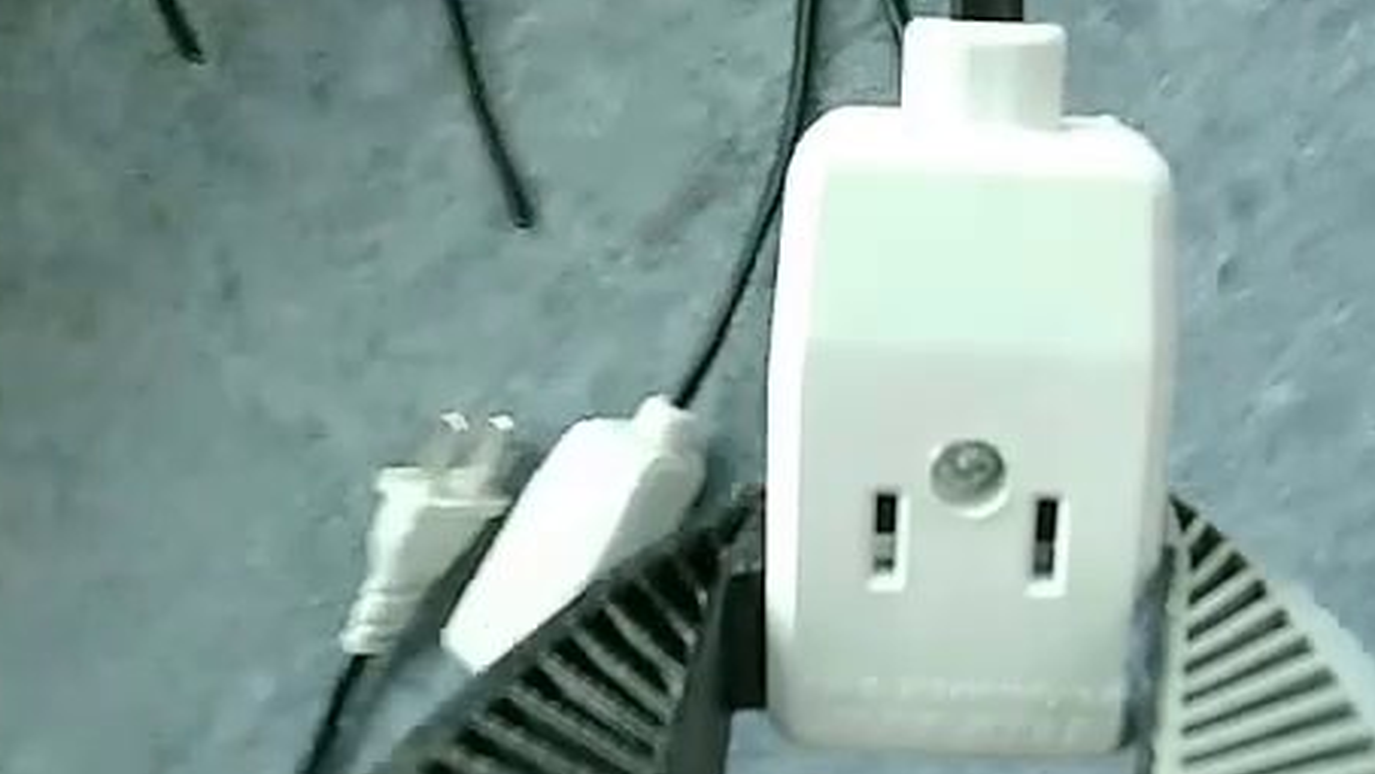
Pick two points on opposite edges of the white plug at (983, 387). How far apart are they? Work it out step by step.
Physical size ~ 3.1 cm
Endpoints: (773, 376), (1170, 397)
Apparent size = sqrt((1170 - 773)**2 + (397 - 376)**2) = 398 px
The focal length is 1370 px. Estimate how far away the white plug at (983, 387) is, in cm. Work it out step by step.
Depth = focal length * physical size / apparent size = 1370 * 3.1 / 398 = 10.7 cm
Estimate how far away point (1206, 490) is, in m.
0.23
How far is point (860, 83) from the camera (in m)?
0.26
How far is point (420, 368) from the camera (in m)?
0.28
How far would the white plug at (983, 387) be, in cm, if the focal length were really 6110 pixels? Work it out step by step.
Depth = focal length * physical size / apparent size = 6110 * 3.1 / 398 = 47.6 cm
